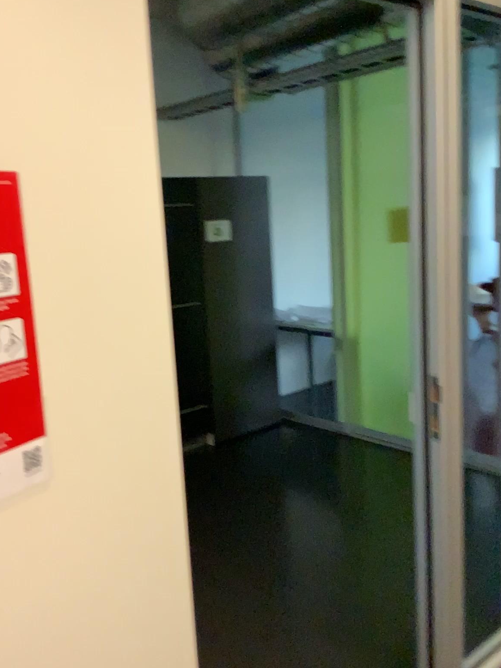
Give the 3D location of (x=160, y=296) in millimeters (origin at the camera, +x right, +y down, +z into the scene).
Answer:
(-151, -63, 1135)

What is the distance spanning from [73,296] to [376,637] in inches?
85.6

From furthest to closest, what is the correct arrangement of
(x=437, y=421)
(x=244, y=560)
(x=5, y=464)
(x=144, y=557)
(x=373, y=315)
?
(x=373, y=315) → (x=244, y=560) → (x=437, y=421) → (x=144, y=557) → (x=5, y=464)

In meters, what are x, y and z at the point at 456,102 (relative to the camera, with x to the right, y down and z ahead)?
(0.55, -0.61, 1.81)

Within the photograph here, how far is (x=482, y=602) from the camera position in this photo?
82.0 inches

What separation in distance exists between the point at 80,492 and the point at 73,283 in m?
0.31

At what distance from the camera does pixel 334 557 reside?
325 centimetres

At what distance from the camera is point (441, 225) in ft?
5.89

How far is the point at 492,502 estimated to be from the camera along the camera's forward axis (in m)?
2.10

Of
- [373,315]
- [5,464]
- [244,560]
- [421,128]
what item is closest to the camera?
[5,464]

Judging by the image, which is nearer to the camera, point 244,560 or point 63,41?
point 63,41

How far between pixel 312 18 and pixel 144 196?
2.45m

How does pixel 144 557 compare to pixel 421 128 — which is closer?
pixel 144 557

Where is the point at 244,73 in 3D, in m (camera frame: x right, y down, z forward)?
(-0.04, -1.58, 4.12)

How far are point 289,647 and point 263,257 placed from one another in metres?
2.93

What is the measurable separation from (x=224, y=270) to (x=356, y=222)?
0.96 metres

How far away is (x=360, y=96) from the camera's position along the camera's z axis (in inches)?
177

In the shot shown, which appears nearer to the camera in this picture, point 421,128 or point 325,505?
point 421,128

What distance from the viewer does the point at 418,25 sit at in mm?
1734

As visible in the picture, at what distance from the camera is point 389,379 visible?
471cm

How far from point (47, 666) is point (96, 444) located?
1.03ft

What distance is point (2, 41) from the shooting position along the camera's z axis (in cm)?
85

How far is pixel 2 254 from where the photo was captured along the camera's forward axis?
849 millimetres
